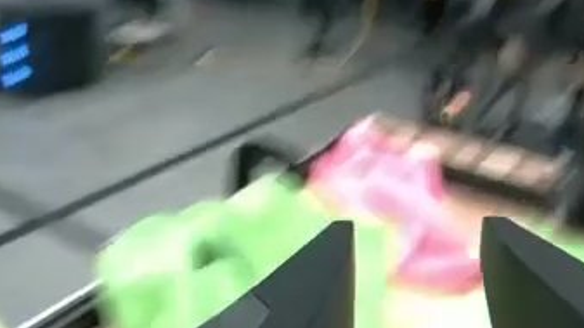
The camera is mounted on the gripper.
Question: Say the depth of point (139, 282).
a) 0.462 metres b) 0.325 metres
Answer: a)

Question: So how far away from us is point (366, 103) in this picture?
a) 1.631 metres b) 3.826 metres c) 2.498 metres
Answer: b)

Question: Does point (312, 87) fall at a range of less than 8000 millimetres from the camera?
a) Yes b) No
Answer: a)

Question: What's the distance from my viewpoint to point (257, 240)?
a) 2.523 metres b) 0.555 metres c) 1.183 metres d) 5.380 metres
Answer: b)

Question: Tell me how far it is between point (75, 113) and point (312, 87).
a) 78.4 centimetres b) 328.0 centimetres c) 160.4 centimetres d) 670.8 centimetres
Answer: c)

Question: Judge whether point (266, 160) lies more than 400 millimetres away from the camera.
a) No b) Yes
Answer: b)

